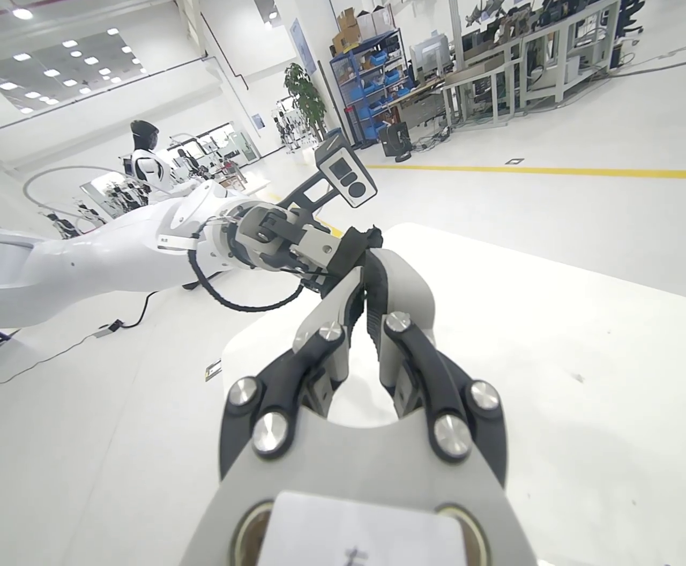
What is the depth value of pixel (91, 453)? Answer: 1.4 m.
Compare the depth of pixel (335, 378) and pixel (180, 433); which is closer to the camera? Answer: Pixel (335, 378).
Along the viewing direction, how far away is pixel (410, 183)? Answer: 2.7 m.
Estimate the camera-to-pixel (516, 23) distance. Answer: 2.9 m.
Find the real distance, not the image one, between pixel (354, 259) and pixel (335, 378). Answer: 0.1 m.
